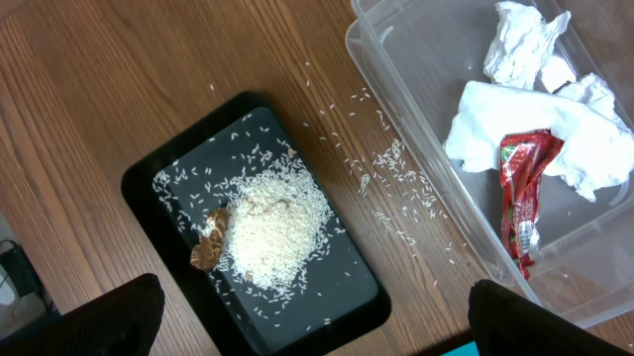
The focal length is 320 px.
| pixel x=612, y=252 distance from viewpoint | 318 mm |
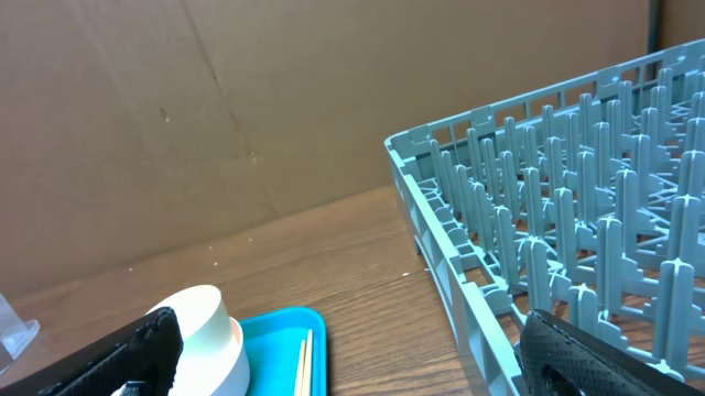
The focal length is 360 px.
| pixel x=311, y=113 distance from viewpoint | 583 mm |
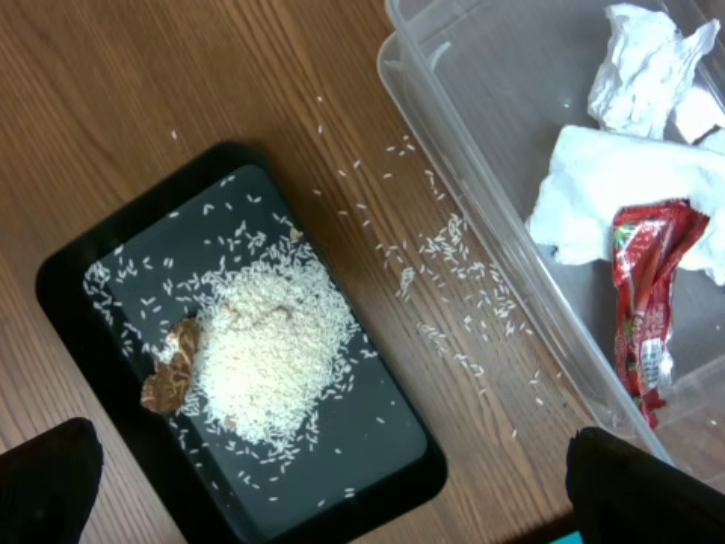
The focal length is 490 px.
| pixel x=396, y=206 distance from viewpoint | 349 mm |
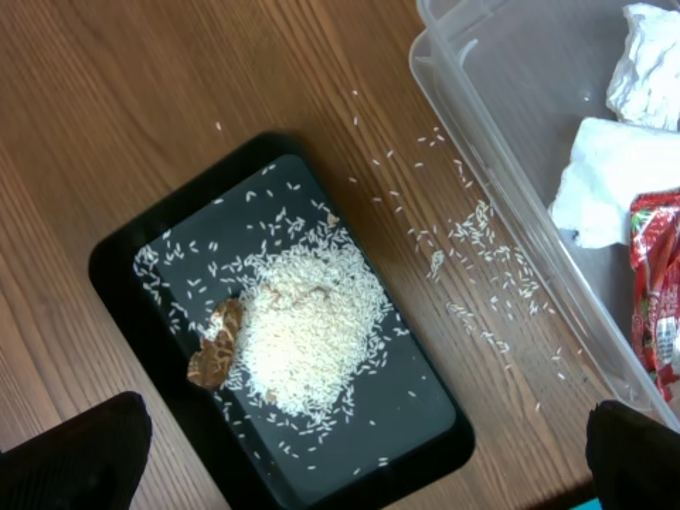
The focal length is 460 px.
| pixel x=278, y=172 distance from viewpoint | 359 mm |
